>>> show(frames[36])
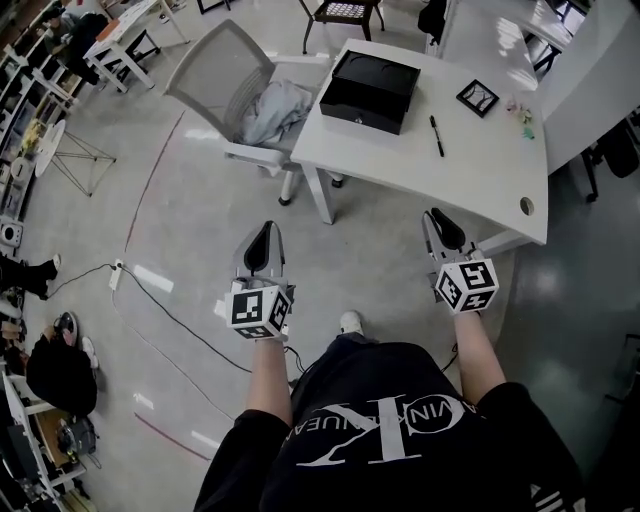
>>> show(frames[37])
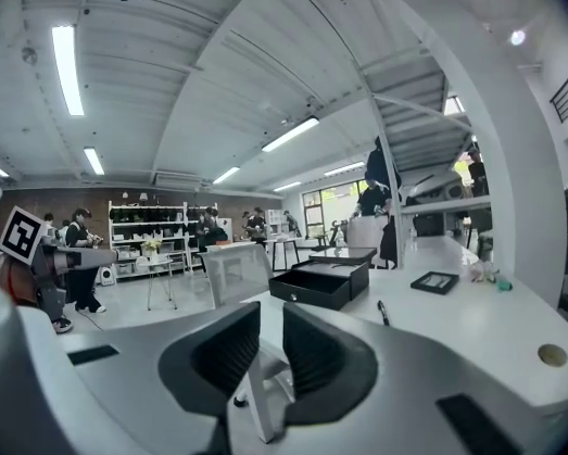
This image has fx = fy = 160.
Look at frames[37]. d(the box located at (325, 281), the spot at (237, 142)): 355cm
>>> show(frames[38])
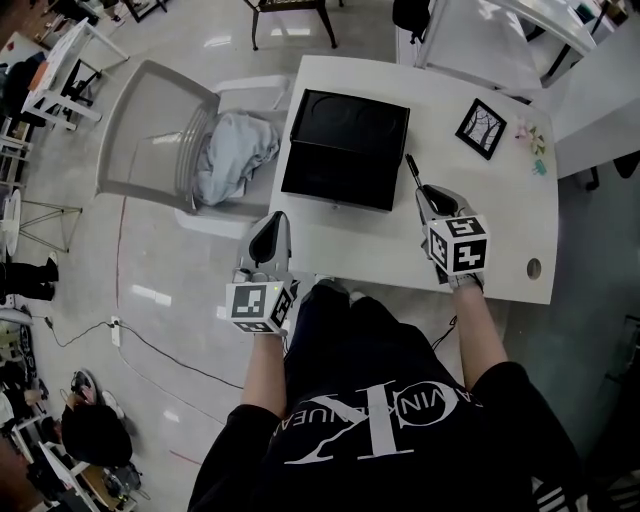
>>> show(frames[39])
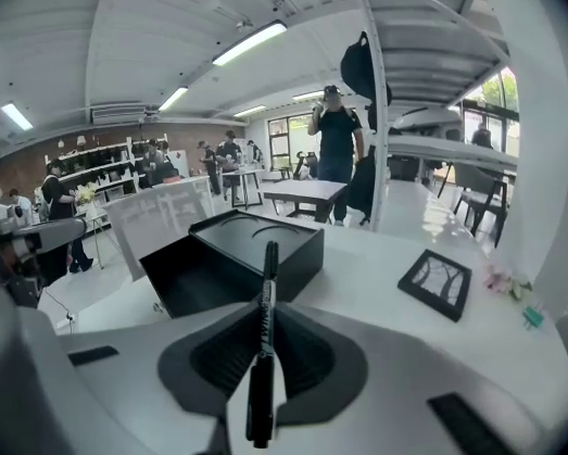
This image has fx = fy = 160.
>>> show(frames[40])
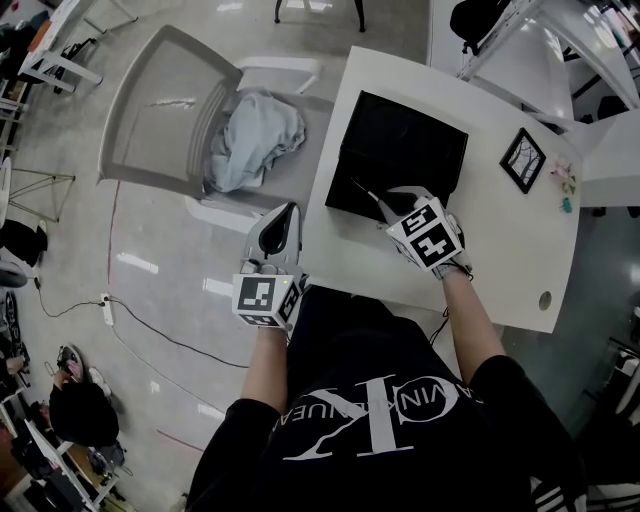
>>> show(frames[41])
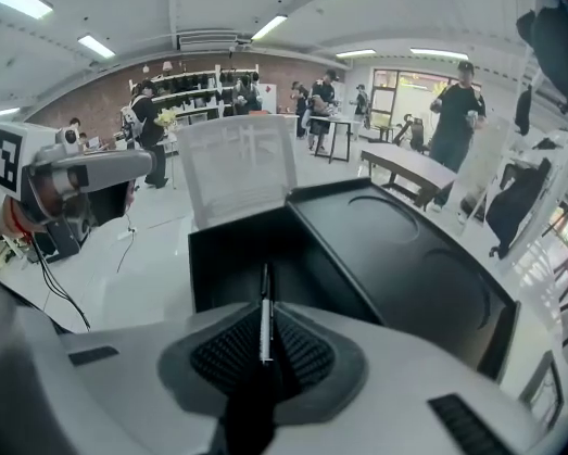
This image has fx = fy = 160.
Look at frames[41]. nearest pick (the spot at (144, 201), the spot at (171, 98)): The spot at (144, 201)
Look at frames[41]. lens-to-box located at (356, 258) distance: 13cm
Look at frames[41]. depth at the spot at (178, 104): 280cm
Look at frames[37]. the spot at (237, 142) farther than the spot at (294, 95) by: 115cm
